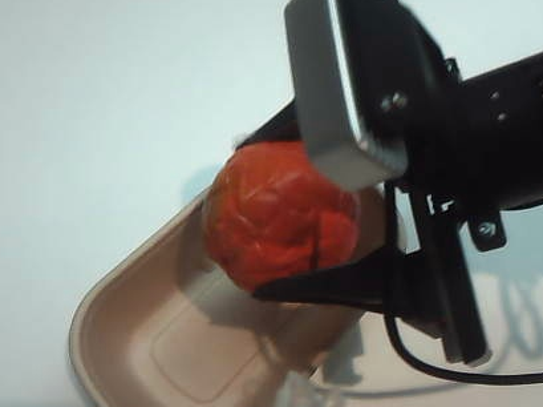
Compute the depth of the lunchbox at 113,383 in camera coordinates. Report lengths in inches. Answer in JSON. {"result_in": 12.9}
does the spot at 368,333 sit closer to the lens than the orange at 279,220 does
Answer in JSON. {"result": false}
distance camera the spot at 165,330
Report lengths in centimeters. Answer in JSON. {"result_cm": 36.1}
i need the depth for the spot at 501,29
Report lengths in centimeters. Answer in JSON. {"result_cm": 46.6}
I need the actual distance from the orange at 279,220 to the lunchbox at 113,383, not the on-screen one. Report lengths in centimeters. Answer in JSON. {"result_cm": 14.0}
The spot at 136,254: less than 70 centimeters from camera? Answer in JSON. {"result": true}
